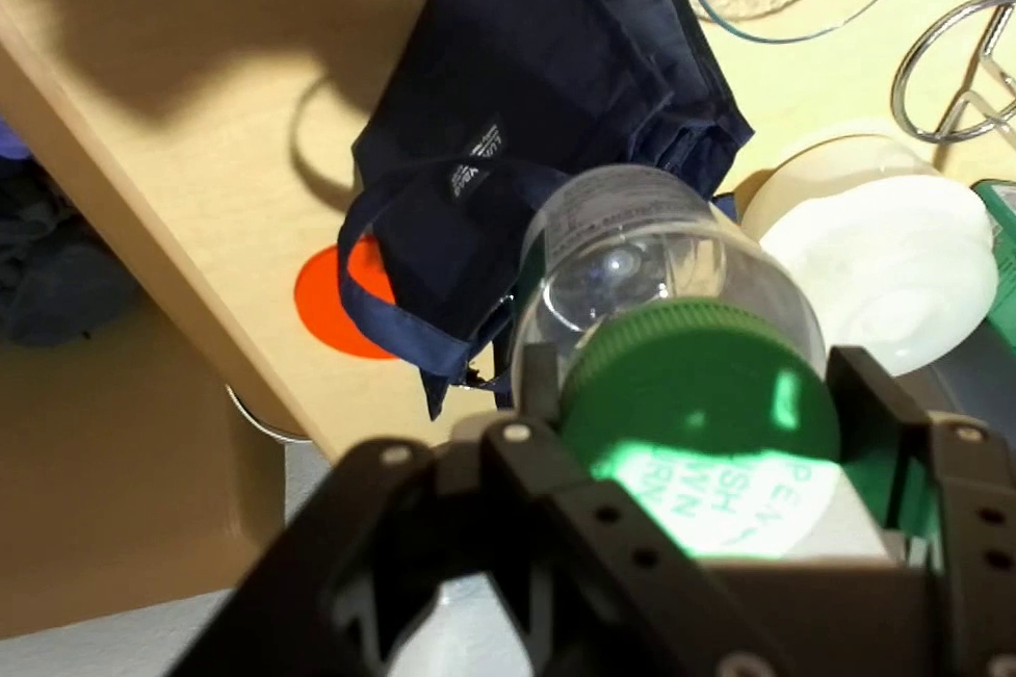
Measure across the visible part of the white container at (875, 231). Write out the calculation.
True size ≈ 20.9 cm
Edge pixels: (813, 148), (955, 344)
Size in the image = √((955 - 813)² + (344 - 148)²) = 242 px
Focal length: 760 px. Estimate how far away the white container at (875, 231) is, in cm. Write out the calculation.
Distance from the camera = focal length × true size / size in the image = 760 × 20.9 / 242 = 65.6 cm
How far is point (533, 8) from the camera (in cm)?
42.1
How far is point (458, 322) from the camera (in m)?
0.426
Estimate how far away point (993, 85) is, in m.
0.651
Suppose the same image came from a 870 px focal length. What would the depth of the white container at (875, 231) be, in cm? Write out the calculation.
Distance from the camera = focal length × true size / size in the image = 870 × 20.9 / 242 = 75.1 cm
